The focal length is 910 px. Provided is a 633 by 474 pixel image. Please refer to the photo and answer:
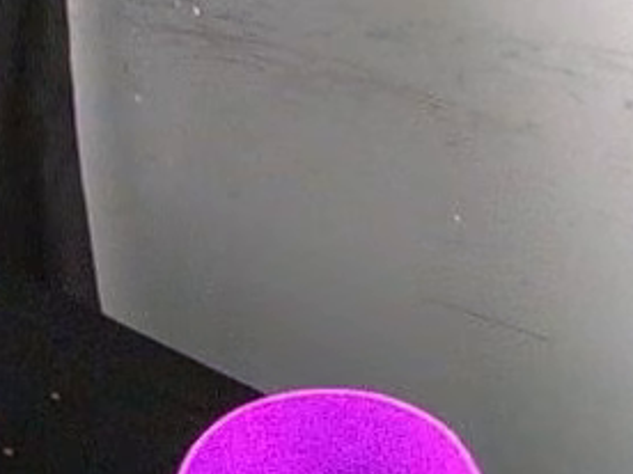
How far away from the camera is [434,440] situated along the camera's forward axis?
154 mm

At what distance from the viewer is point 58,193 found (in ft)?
3.285

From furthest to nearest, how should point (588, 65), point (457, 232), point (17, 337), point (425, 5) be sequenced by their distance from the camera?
point (457, 232) → point (425, 5) → point (588, 65) → point (17, 337)

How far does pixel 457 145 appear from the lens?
819 mm

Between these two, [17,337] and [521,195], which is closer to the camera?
[17,337]

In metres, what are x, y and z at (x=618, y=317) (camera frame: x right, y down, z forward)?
(0.256, 0.068, 0.788)

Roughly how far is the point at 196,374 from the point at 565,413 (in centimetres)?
38.3

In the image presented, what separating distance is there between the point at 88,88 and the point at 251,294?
0.321 m

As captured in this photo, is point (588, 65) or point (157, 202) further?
point (157, 202)

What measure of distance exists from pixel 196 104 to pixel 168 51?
0.067 meters

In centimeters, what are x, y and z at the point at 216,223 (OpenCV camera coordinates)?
(-11.4, -1.6, 102.5)

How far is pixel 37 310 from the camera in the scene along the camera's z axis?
69.5 centimetres

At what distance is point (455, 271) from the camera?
0.863 metres

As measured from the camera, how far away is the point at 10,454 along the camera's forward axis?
545 millimetres

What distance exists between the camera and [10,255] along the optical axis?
105.8 centimetres

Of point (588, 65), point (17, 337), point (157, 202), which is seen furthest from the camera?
point (157, 202)

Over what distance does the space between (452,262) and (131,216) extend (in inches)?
17.12

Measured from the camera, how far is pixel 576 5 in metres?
0.722

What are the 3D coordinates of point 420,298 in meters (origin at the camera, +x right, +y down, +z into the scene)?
(0.101, 0.060, 0.897)

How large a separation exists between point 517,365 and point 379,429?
73.0 cm

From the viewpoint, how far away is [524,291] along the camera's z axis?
830 millimetres

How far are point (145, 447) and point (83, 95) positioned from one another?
0.632 metres
